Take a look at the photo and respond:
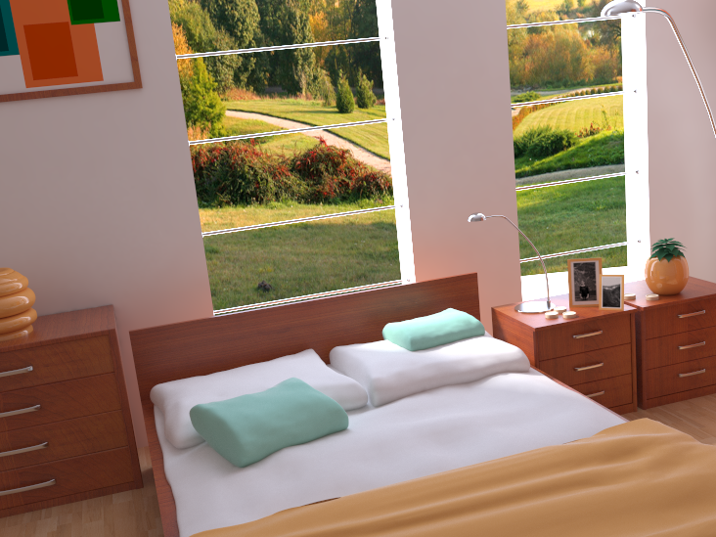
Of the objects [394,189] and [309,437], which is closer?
[309,437]

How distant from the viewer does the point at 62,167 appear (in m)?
3.33

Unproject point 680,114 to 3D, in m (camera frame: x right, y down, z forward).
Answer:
(1.50, -0.71, 4.07)

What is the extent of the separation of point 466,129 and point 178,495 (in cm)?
207

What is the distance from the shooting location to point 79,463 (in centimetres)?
312

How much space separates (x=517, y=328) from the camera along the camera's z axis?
132 inches

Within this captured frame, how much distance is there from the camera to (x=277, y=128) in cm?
563

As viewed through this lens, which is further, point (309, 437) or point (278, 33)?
point (278, 33)

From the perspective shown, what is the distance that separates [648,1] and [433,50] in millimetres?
1047

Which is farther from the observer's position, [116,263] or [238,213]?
[238,213]

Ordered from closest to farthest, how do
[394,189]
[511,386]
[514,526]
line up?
[514,526] < [511,386] < [394,189]

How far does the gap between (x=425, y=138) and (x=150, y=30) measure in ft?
3.92

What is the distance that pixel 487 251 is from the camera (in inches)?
154

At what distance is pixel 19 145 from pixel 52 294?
58cm

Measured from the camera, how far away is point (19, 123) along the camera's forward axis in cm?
326

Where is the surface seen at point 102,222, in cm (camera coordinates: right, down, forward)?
(-100, -18, 340)

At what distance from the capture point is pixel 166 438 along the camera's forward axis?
9.25 ft

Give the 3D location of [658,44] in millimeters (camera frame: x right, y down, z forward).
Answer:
(1364, -1014, 3976)

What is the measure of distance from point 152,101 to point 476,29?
139 centimetres

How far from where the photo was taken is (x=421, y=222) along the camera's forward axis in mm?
3786

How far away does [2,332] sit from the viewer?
3039 mm

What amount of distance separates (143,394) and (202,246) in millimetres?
643

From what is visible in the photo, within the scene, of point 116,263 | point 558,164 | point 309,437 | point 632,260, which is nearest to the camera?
point 309,437
